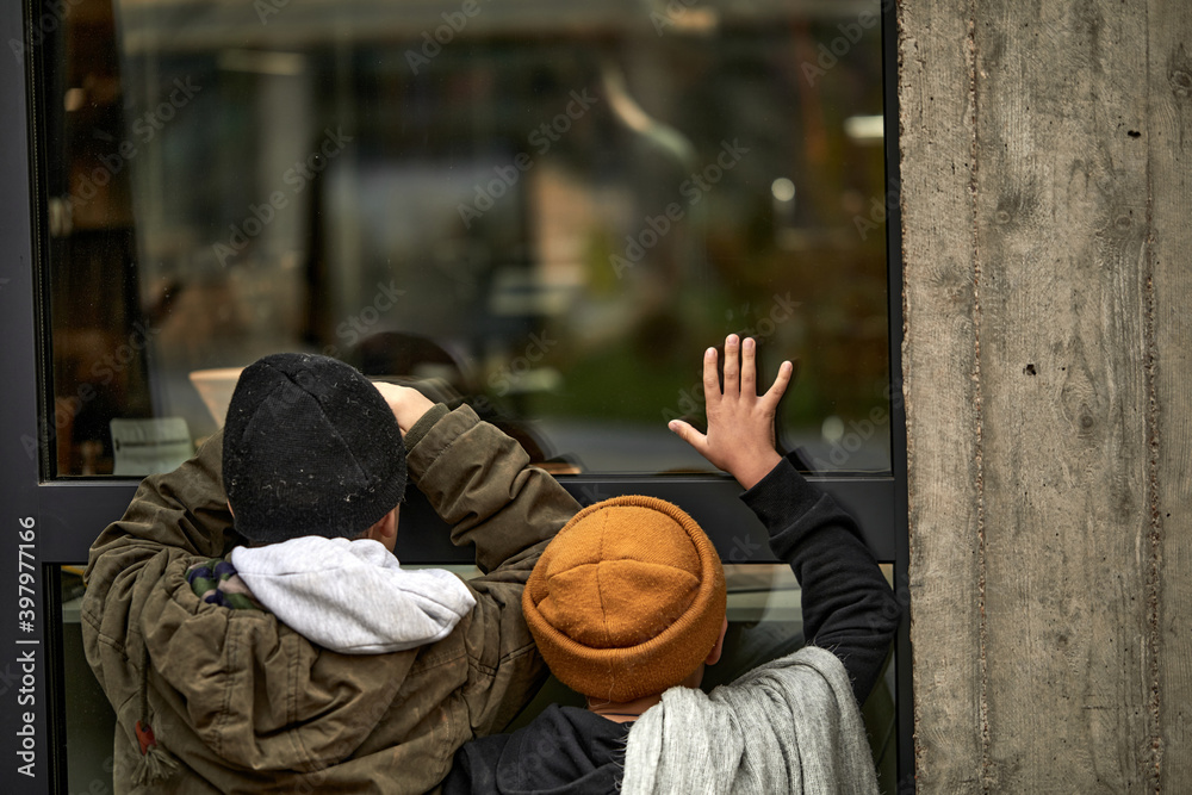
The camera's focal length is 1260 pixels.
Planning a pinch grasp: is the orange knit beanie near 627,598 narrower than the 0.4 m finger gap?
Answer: yes
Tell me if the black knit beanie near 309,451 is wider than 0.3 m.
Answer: no
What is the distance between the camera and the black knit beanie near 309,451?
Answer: Maybe 1.25 m.
